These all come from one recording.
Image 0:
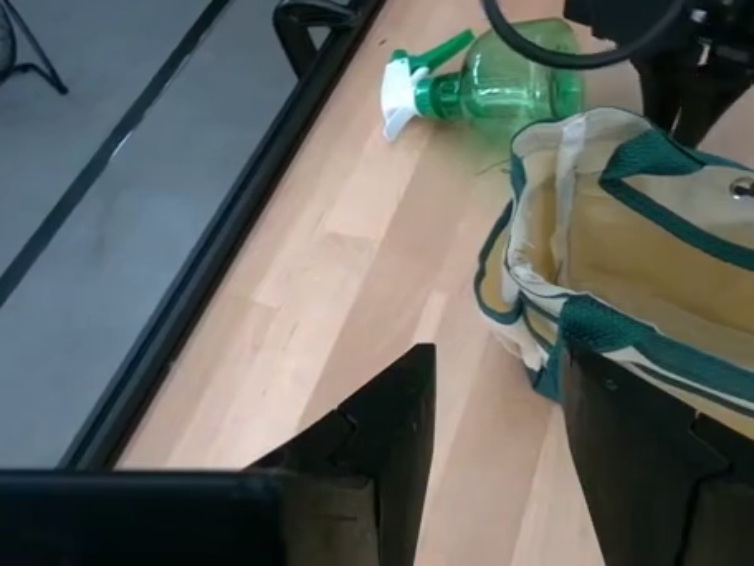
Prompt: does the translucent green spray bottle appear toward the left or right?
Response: right

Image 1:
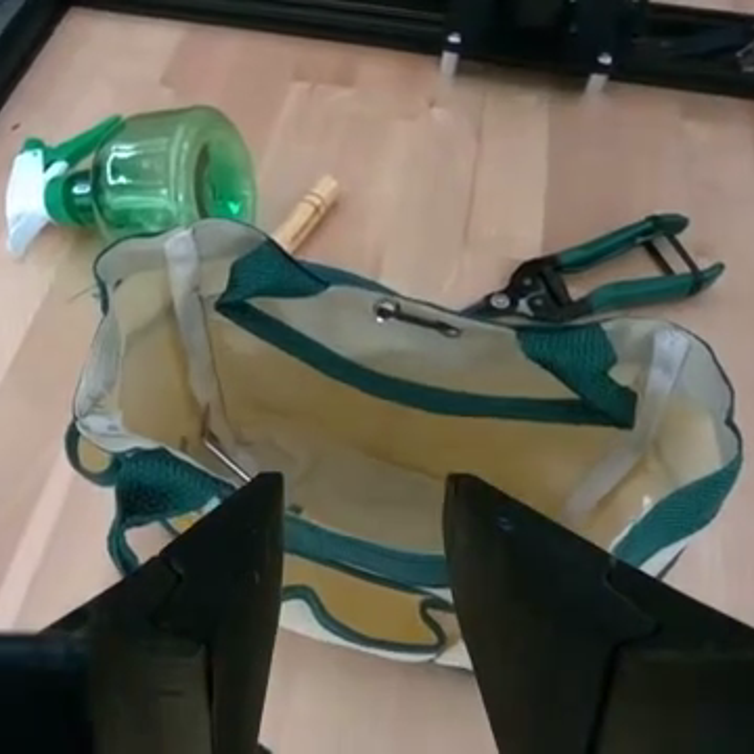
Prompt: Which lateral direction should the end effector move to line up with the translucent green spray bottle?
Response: left

